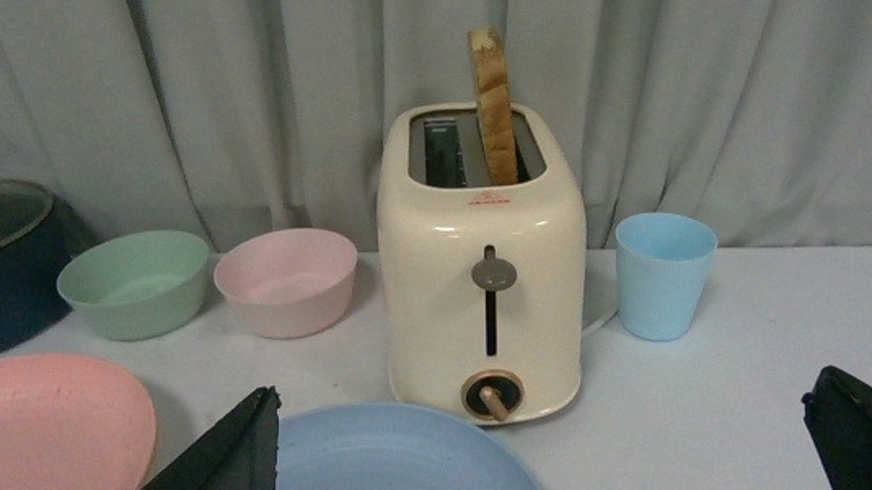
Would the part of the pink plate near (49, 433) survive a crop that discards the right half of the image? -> yes
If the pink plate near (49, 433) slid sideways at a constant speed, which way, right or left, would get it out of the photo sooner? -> left
